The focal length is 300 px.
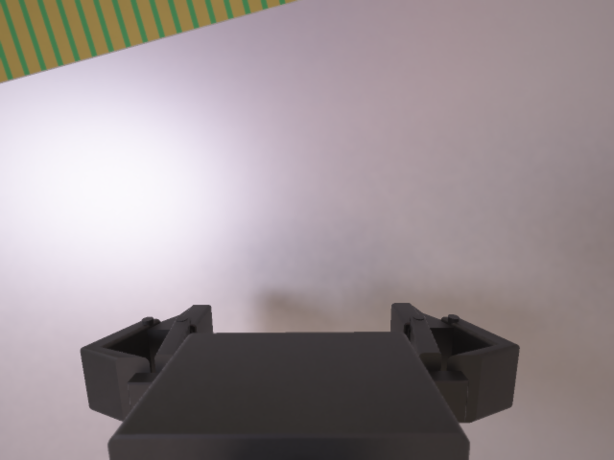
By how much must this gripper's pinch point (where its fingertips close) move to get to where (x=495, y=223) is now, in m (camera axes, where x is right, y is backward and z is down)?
(0.121, -0.037, -0.053)

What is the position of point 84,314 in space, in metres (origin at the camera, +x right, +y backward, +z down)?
(-0.142, -0.192, 0.054)

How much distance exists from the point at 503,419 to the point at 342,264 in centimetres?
15.0

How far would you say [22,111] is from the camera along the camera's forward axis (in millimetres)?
180

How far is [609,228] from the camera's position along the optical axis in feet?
0.62

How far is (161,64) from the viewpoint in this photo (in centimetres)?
17.8

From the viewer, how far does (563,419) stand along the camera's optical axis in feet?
0.66

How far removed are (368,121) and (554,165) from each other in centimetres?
11.8

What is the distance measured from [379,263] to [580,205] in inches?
5.13

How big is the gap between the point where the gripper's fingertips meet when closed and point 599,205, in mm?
200

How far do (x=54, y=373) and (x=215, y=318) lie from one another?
112 millimetres

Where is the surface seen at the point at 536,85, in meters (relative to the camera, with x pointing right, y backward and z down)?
(0.138, -0.180, -0.087)

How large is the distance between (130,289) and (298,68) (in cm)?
17.3

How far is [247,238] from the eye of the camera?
0.615ft

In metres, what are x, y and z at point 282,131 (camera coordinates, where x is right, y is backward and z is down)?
(-0.015, -0.182, -0.060)

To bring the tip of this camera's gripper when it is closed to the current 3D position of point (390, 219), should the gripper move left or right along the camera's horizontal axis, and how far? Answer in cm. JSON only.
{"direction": "right", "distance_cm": 5.5}

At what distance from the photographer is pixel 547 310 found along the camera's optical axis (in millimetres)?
193

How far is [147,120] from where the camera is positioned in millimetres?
181

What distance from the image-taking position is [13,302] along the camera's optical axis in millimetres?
191

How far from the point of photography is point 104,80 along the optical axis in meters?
0.18

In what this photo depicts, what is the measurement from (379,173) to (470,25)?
0.10 meters
